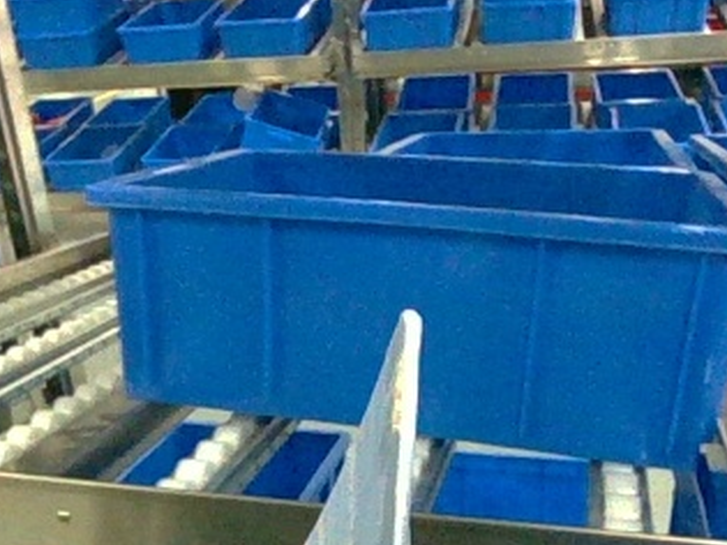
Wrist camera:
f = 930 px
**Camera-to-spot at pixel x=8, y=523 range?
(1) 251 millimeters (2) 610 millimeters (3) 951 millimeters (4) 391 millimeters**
2

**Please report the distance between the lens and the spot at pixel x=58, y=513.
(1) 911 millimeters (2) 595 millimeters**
2

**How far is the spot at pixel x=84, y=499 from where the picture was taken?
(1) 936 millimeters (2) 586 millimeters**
2

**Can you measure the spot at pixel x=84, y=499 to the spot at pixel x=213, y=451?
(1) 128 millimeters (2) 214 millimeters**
1

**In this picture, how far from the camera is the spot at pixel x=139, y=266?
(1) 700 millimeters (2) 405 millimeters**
1

